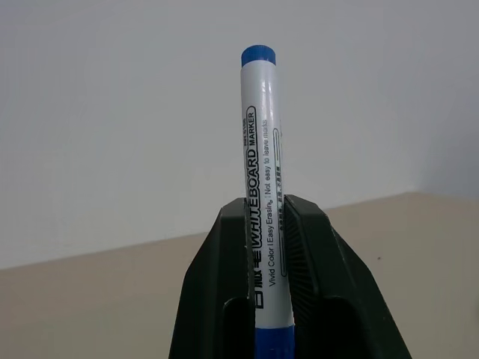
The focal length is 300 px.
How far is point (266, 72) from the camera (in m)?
0.10
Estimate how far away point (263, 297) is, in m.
0.09
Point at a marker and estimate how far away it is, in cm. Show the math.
Pixel: (262, 130)
Edges: (248, 203), (283, 201)
Span in pixels = √((283 - 248)² + (203 - 201)²) = 35 px
True span ≈ 1.0 cm
Distance from the camera = focal length × true span / span in pixels = 300 × 1.0 / 35 = 8.6 cm
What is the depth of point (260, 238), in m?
0.09
